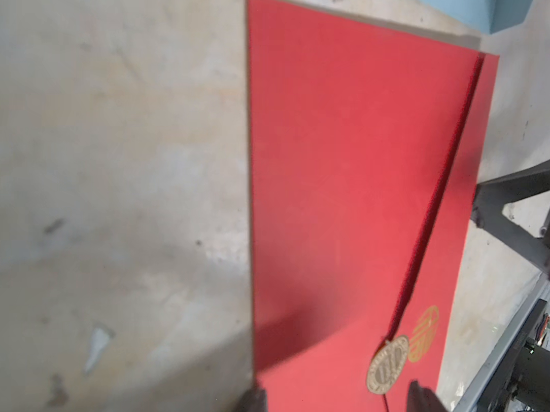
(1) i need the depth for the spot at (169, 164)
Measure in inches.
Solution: ~2.5 in
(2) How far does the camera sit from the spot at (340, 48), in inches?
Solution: ~3.0 in
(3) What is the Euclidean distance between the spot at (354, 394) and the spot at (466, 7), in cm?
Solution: ~13.2 cm
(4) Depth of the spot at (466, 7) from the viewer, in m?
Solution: ~0.103 m
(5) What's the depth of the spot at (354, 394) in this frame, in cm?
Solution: ~12.4 cm
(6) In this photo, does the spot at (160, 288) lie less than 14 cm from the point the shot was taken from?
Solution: yes
